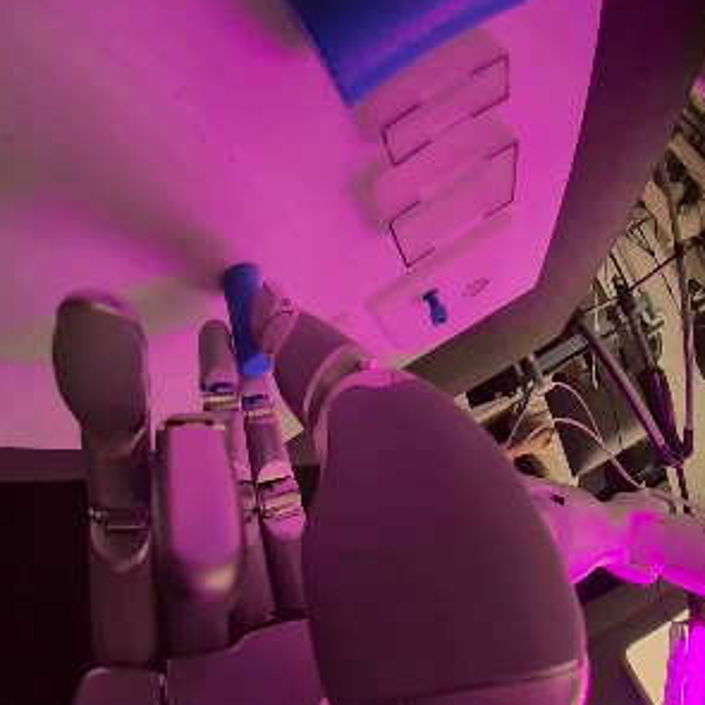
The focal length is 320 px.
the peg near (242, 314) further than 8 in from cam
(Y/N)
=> N
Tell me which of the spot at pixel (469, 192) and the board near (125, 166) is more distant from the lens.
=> The spot at pixel (469, 192)
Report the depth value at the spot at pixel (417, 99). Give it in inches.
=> 4.1 in
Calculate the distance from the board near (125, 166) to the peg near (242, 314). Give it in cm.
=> 6.3 cm
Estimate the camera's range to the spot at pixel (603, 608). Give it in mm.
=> 2016 mm
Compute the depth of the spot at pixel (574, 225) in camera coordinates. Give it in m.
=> 0.260 m
